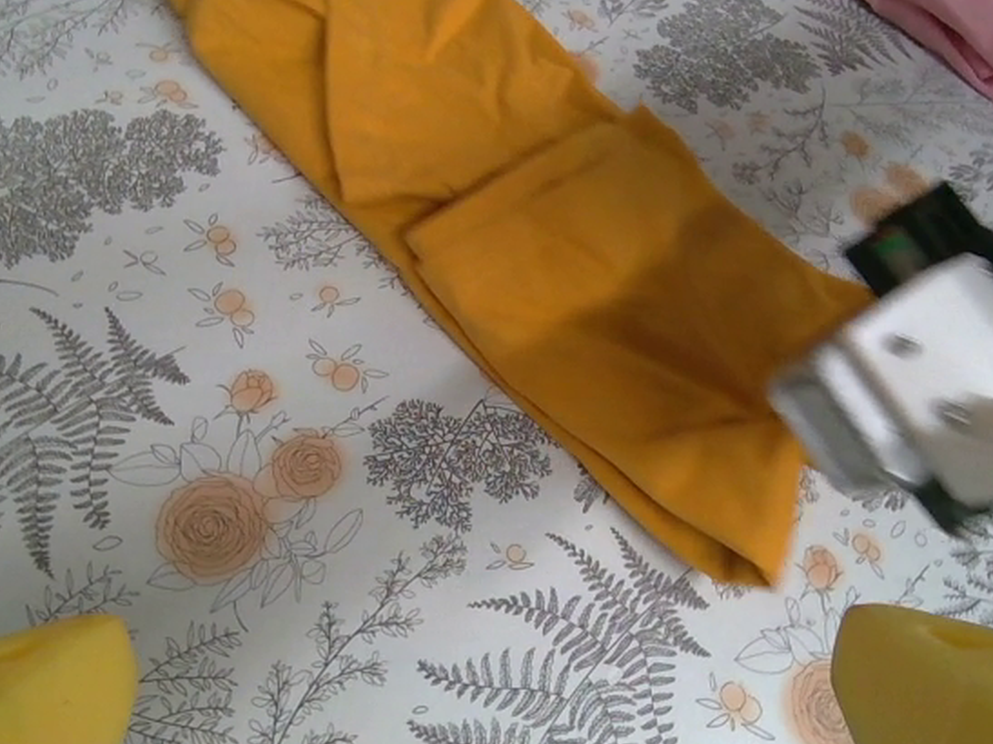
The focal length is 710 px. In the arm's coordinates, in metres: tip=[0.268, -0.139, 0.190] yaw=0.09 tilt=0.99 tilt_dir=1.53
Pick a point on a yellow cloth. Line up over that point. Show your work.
Yellow cloth: at (547, 218)
Where the gripper would land: (389, 732)
Offset right in the picture ~ 0.066 m
Offset up in the picture ~ 0.227 m
Picture right, in the arm's axes = (cos(yaw), sin(yaw)) = (cos(0.09), sin(0.09)) = (0.996, 0.090)
Picture up, in the arm's axes = (-sin(yaw), cos(yaw)) = (-0.090, 0.996)
Move = offset right * picture right + offset up * picture up = 0.066 * (0.996, 0.090) + 0.227 * (-0.090, 0.996) = (0.045, 0.232) m
New position = tip + move = (0.268, -0.139) + (0.045, 0.232) = (0.313, 0.093) m
Distance to move = sqrt(0.045**2 + 0.232**2) = 0.236 m
Lined up to begin with (within 0.02 m)? 0.236 >= 0.02, so no
